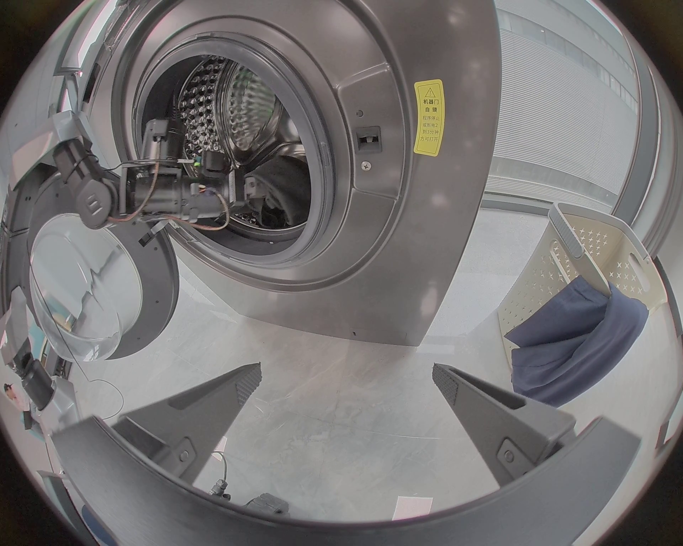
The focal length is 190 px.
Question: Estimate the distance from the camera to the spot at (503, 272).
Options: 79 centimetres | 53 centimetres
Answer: 53 centimetres

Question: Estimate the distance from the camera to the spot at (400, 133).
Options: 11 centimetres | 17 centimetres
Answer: 11 centimetres

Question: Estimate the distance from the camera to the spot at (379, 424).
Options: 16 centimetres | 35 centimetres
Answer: 35 centimetres

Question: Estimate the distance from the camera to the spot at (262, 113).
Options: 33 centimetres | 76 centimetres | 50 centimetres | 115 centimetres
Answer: 33 centimetres

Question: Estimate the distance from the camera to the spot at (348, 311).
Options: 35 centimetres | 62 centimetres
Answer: 35 centimetres

